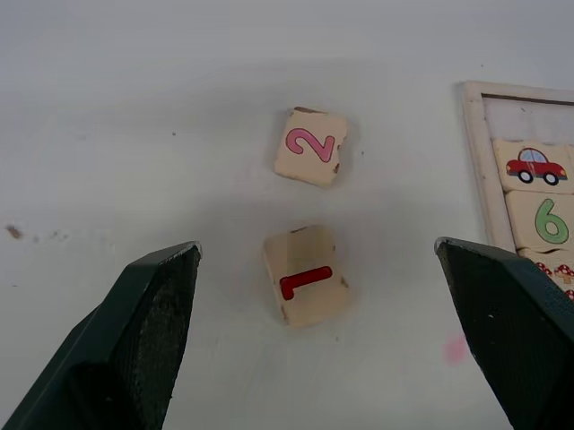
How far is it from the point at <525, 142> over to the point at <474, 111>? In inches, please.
approx. 1.1 inches
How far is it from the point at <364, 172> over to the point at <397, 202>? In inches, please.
approx. 0.8 inches
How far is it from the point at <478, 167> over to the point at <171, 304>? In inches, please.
approx. 5.8 inches
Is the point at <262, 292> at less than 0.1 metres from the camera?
nope
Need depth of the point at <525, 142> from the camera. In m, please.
approx. 0.168 metres
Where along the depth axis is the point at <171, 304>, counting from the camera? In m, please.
approx. 0.080 metres
